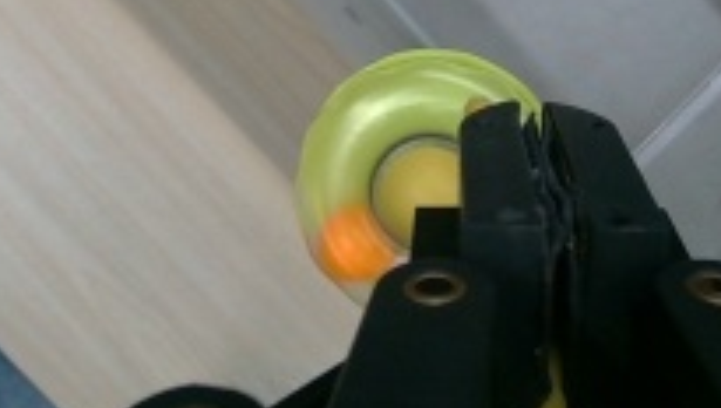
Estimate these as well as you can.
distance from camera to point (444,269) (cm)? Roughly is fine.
8 centimeters.
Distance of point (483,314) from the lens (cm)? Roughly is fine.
Maybe 7 centimeters.
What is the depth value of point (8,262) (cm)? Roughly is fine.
It's roughly 49 centimeters from the lens.
